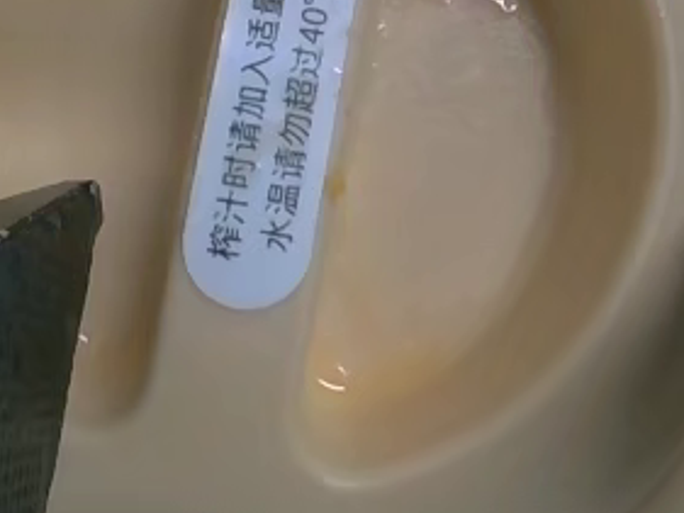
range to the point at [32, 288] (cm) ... 8.1
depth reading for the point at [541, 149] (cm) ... 11.1
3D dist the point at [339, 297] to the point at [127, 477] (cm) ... 2.9
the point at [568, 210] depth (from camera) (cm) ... 10.8
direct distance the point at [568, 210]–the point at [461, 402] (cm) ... 2.5
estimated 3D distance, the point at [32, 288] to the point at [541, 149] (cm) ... 5.9
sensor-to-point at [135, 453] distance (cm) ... 9.4
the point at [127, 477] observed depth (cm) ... 9.4
